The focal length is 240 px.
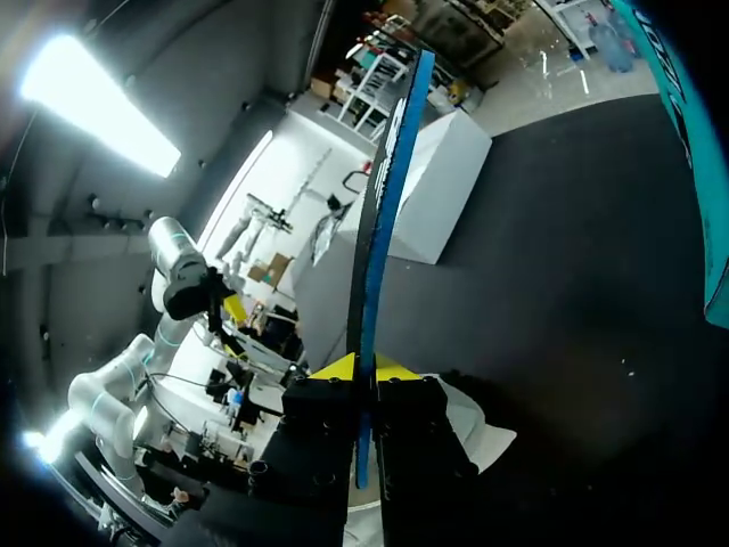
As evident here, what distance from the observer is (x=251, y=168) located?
167.94 inches

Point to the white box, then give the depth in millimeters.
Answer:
(443, 182), 363 millimeters

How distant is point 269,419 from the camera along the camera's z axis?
3.088m

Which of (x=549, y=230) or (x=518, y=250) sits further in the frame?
(x=518, y=250)

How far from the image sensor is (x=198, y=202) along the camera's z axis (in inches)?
147.36

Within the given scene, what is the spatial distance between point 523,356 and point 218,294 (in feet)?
1.352

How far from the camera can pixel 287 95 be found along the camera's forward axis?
160.18 inches

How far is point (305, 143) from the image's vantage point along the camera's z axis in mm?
4515

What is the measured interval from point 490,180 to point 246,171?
4.977 meters

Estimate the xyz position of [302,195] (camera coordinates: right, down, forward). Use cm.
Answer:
(-116.1, -132.4, 412.7)

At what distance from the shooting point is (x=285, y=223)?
1565mm

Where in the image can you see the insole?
(387, 194)

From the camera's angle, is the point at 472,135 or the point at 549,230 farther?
the point at 472,135

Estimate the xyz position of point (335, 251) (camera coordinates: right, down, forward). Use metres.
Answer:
(-0.142, -0.079, 1.092)

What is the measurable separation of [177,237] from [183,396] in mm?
5199

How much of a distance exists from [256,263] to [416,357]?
4.205 metres

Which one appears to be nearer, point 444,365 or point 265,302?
point 444,365

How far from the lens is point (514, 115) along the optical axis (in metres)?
1.645

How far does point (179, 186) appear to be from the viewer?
122.17 inches
